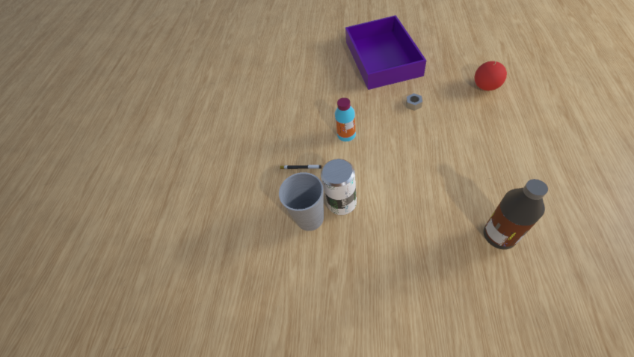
> How far off is the can at x=339, y=185 from whoever took this picture in cm?
61.3 centimetres.
> How far off is the bottle at x=516, y=215 from whoever took this picture in cm?
52.8 centimetres.
> How far off is the pen at x=300, y=167 from whoever took this picture in cm?
79.0 centimetres.
> How far off is the bin at x=384, y=52 from whoever took this picture in cm?
99.9 centimetres.
> How far off is the surface at x=379, y=38 from whoever took this picture in cm?
104.2 centimetres.
> How far off is the surface at x=572, y=353 from whoever took this picture in cm?
51.8 centimetres.
> Quick one: depth of the surface at x=318, y=182 in cm?
63.8 centimetres.
